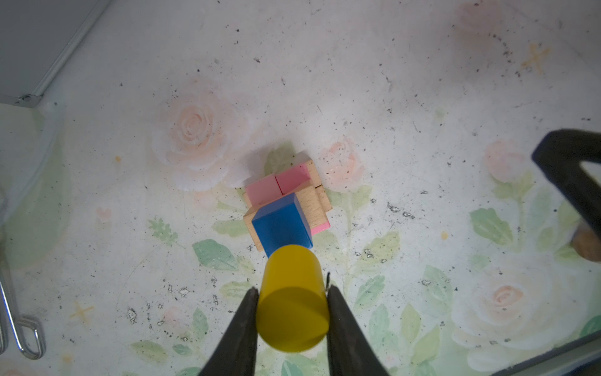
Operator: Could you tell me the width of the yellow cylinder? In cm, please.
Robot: About 2.6 cm, judging by the image.
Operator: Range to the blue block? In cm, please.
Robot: Somewhere near 12.8 cm.
